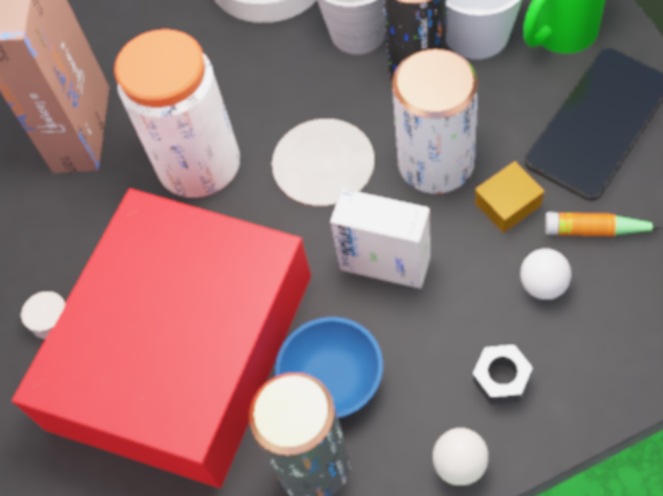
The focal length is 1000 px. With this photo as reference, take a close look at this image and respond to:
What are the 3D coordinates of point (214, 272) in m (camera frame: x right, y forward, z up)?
(-0.087, 0.765, -0.018)

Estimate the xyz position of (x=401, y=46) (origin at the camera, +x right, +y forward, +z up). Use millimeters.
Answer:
(59, 845, 172)

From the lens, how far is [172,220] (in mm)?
789

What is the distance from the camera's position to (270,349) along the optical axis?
2.556 ft

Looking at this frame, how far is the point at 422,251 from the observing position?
0.776 meters

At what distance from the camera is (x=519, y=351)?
2.570 feet

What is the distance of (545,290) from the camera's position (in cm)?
77.4

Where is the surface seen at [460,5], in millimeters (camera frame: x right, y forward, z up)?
(121, 935, 231)

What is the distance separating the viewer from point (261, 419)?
25.21 inches

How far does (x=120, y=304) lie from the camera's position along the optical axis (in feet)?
2.495

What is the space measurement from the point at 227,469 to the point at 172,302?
0.424ft

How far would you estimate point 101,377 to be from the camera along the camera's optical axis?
2.413ft

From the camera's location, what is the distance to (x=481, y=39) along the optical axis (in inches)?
34.80
